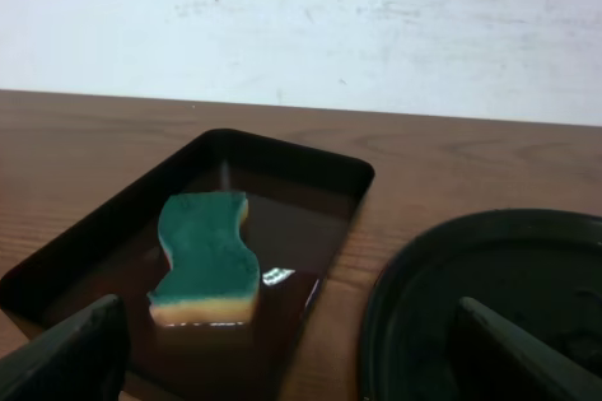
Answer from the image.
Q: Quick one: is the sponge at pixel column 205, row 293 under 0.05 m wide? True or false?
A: false
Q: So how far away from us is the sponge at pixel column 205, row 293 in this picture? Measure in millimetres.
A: That's 270 mm.
